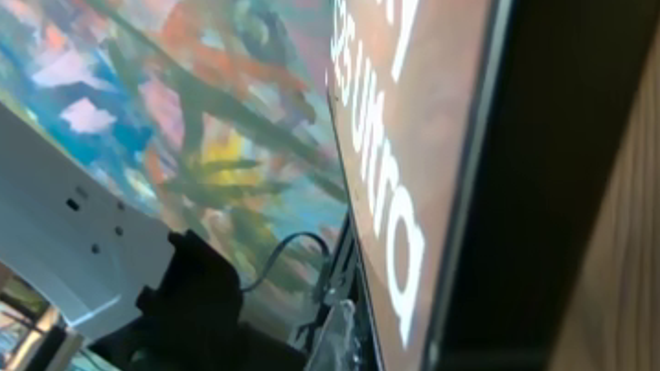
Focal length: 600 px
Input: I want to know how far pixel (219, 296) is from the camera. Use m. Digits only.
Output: 0.415
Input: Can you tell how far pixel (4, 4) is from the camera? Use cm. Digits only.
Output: 113.7
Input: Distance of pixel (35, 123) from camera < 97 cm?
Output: Nope.
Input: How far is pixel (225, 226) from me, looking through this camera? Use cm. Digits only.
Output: 147.7
